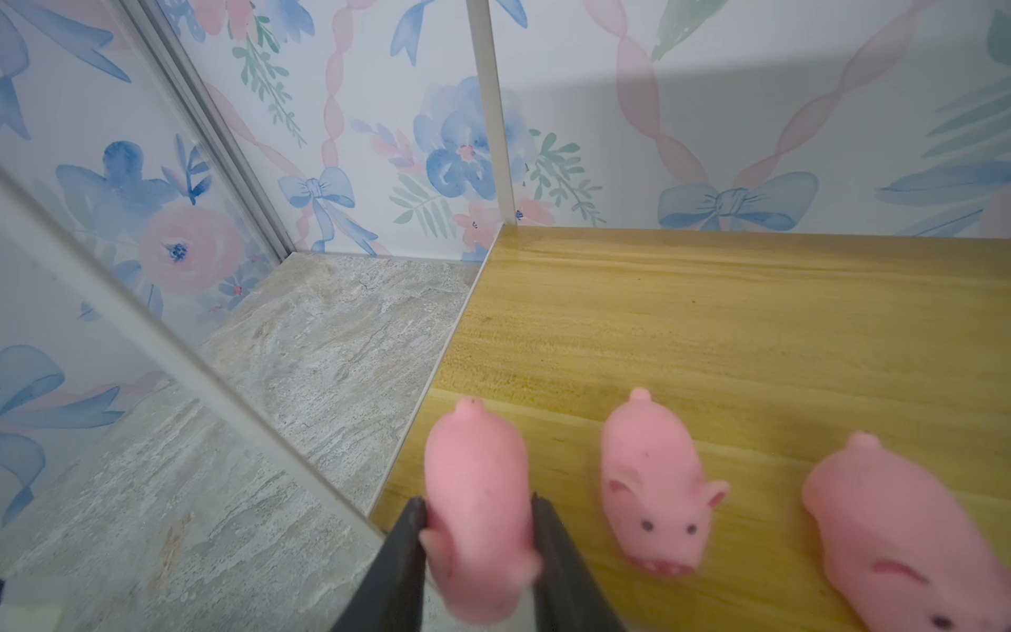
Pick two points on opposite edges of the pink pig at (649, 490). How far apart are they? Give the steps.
True span ≈ 3.3 cm
Edge pixels: (609, 521), (697, 454)
Span in the image = √((697 − 609)² + (521 − 454)²) = 111 px
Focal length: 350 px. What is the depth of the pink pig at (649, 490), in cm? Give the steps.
Distance from the camera = focal length × true span / span in the image = 350 × 3.3 / 111 = 10.4 cm
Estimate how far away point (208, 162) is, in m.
0.545
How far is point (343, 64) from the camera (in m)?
0.428
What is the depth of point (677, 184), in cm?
39.6
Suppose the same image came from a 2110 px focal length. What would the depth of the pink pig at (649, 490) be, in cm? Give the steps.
Distance from the camera = focal length × true span / span in the image = 2110 × 3.3 / 111 = 62.7 cm
